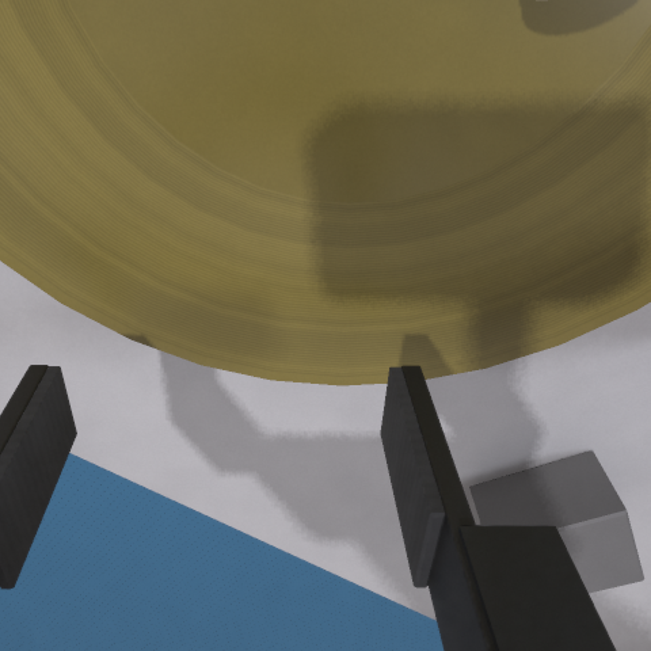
The forward offset of the block from the gripper's fingertips along the approach axis is 2.9 centimeters.
The straight-line distance between the gripper tips and the spot at pixel (80, 220) is 5.8 centimeters.
The side of the gripper that the block is on is the right.
The spot at pixel (307, 4) lies roughly 8.5 centimeters from the fingertips.
